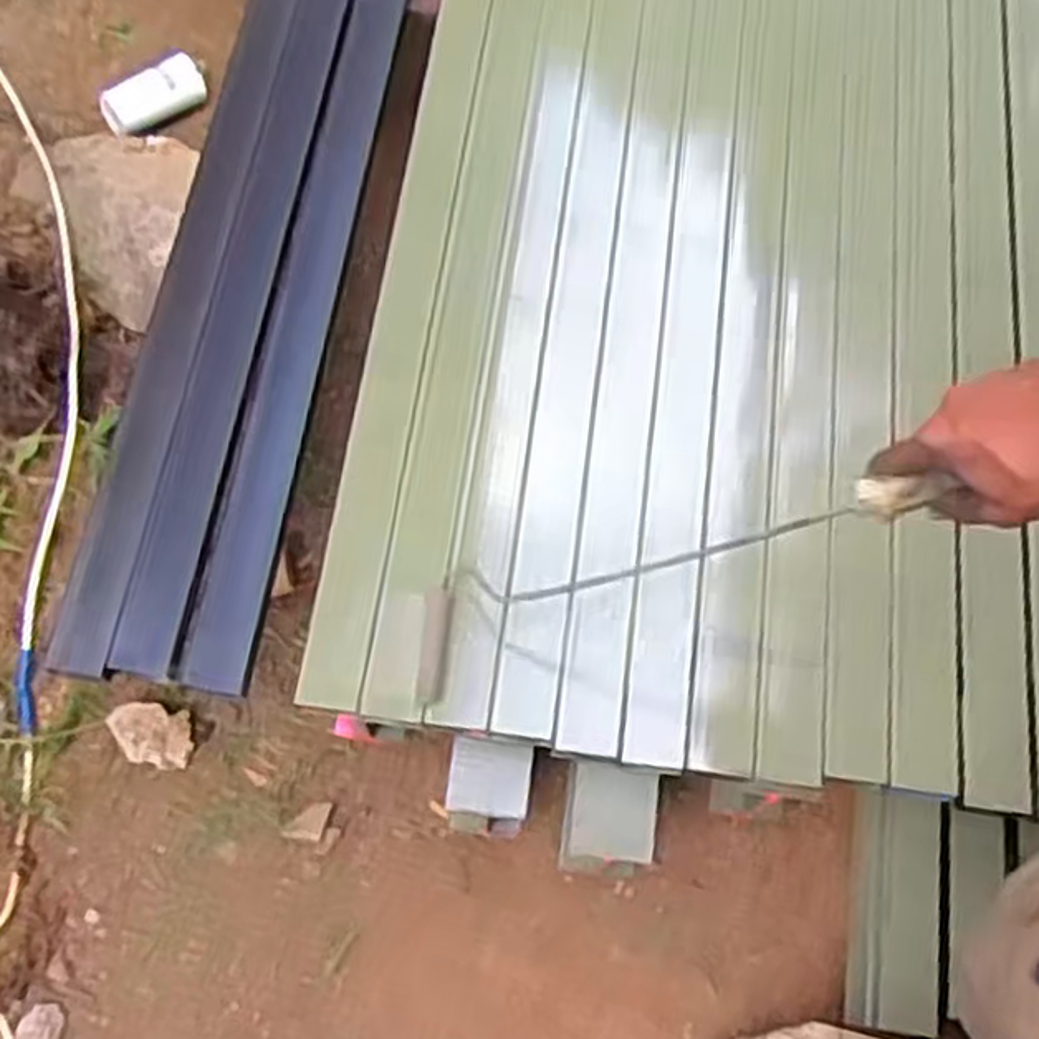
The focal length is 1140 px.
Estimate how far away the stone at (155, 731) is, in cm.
127.1
